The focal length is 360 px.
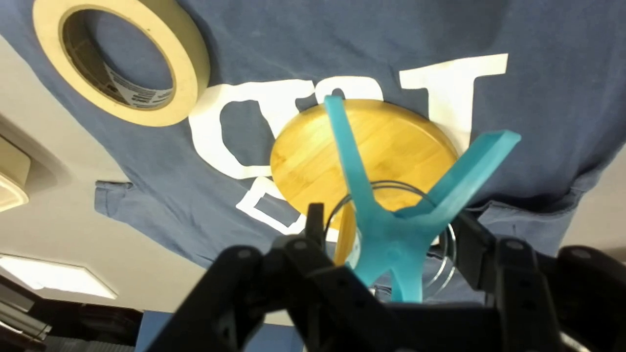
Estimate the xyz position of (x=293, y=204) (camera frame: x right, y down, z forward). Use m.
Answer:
(-0.021, 0.027, 0.357)

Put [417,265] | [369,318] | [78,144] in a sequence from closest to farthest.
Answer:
[369,318]
[417,265]
[78,144]

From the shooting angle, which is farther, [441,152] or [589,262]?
[441,152]

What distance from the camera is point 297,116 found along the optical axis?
0.283 meters

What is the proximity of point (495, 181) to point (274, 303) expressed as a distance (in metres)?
0.249

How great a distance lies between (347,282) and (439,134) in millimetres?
200

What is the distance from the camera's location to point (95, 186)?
44.5 cm

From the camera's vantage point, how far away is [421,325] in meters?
0.089

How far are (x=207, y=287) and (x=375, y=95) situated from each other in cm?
19.6

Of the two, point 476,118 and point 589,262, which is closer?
point 589,262

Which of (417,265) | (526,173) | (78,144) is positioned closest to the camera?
(417,265)

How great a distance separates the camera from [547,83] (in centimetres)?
22.9

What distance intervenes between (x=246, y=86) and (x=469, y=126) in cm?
16.9

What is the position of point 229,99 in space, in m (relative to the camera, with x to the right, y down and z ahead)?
(-0.068, -0.062, 0.287)

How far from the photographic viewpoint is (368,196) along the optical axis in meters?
0.150

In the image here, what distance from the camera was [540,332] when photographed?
0.249 feet

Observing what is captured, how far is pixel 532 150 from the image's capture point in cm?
27.0

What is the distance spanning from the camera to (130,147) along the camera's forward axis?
362mm

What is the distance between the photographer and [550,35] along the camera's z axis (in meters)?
0.206

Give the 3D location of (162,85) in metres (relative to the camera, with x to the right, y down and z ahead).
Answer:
(-0.124, -0.075, 0.293)

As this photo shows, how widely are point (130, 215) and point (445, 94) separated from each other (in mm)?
400

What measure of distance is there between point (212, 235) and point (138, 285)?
0.339 m

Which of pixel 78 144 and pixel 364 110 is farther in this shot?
pixel 78 144
